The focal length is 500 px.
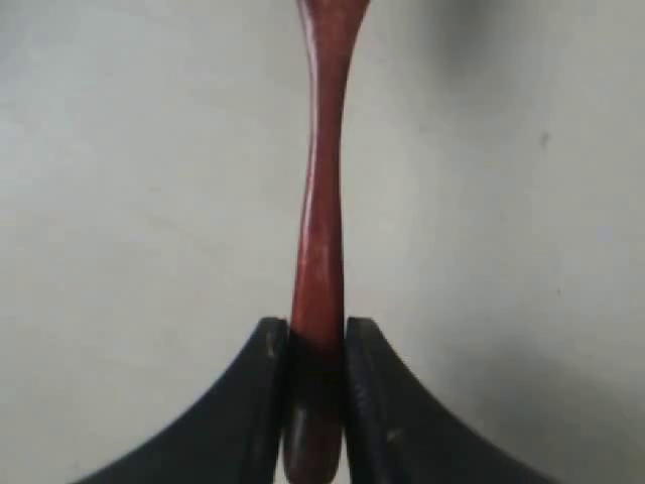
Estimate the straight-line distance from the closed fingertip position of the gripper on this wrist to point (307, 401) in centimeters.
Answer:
1.9

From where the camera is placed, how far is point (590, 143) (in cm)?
17.6

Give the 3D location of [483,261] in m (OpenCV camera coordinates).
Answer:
(0.059, 0.015, 0.180)

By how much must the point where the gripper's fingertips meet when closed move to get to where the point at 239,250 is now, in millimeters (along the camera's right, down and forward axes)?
(-29, -21, 57)

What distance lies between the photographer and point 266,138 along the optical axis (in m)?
0.173

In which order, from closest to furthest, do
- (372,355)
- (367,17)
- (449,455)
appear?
1. (449,455)
2. (372,355)
3. (367,17)

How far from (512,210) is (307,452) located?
0.116 metres

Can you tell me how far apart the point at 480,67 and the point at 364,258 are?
0.255 feet

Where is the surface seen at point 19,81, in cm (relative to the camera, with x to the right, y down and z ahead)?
(-10.1, -4.7, 16.8)

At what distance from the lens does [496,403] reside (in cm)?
18.6

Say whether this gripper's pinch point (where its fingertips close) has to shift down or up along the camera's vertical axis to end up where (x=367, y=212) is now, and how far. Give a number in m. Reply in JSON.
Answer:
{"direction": "up", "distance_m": 0.035}

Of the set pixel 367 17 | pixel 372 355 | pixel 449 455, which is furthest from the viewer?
pixel 367 17

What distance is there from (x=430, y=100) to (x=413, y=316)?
7.7 centimetres

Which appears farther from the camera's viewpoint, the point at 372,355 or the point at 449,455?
the point at 372,355

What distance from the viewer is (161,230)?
0.176 metres

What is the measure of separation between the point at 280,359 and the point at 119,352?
0.361ft

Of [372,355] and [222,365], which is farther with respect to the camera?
[222,365]

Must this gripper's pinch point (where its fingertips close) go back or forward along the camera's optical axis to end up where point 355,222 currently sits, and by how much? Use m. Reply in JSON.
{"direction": "forward", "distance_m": 0.057}

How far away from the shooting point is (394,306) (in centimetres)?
18.1

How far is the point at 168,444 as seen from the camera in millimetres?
67

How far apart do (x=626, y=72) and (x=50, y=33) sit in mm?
196

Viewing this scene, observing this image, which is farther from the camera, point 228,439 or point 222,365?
point 222,365

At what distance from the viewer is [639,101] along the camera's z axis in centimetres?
17.5

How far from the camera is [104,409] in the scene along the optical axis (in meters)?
0.183

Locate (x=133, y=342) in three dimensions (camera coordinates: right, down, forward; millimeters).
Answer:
(-68, 44, 181)

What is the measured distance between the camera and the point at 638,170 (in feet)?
0.583

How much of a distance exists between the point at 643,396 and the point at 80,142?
0.223 m
